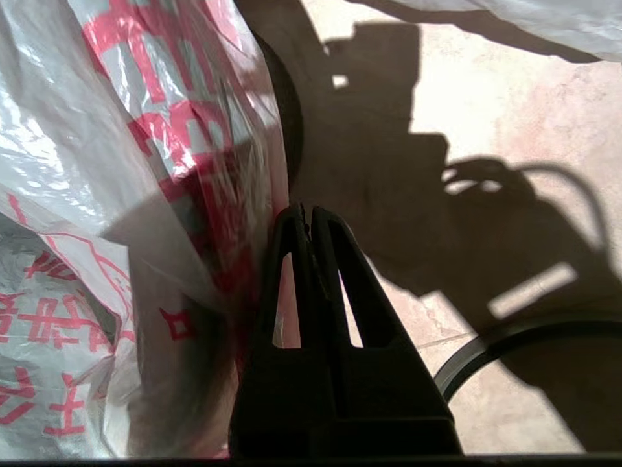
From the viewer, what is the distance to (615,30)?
0.223 metres

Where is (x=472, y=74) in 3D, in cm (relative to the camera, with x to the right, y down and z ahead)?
(11.7, -11.6, 31.4)

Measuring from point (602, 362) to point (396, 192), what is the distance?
22.3cm

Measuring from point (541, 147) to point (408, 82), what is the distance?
10.9 centimetres

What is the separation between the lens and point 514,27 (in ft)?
0.984

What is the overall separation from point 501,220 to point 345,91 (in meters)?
0.161

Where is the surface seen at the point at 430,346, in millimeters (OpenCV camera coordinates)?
(107, 102, 386)

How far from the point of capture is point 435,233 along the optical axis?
0.354m

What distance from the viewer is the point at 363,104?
0.330m

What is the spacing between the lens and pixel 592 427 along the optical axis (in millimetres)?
382

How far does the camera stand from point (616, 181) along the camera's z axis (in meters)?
0.323

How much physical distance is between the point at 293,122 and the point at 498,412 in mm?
319

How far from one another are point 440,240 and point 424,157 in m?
0.071

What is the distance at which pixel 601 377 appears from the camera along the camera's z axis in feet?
1.208

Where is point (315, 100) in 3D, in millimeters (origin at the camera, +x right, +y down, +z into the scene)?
(3, -106, 334)

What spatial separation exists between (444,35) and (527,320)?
237mm

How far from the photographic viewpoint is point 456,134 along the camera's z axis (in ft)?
1.076

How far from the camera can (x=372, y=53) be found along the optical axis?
1.043ft
